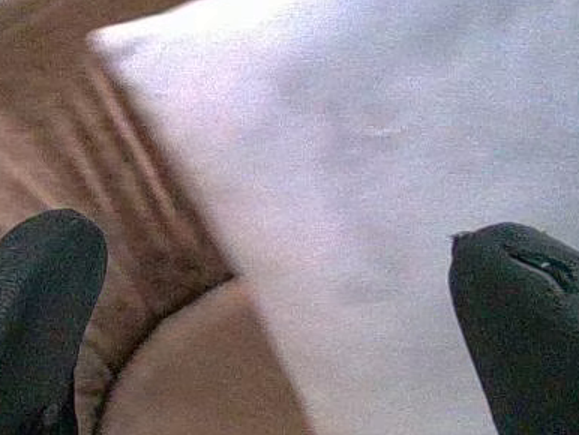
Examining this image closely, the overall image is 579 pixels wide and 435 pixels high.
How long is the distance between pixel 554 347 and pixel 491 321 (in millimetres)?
15

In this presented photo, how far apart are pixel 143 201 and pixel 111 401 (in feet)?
0.708

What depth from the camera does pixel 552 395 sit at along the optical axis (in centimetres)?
8.0

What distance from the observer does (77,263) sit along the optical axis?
8.7 centimetres

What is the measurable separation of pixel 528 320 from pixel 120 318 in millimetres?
623

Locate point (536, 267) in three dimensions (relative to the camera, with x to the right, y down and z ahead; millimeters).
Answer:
(33, 7, 86)

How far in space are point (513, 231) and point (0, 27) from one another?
0.630m

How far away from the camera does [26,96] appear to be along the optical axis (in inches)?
23.04

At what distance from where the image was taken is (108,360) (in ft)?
2.135

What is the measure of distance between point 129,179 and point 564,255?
0.587 metres

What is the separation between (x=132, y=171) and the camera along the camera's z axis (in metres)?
0.636

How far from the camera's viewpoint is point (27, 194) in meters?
0.574

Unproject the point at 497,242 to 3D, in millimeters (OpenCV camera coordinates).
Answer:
(31, 4, 97)

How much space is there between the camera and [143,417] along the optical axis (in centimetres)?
61.4

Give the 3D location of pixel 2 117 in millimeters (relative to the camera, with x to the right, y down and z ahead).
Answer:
(-281, -97, 572)

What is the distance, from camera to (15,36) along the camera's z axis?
59.4 cm

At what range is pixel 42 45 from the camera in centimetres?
59.9
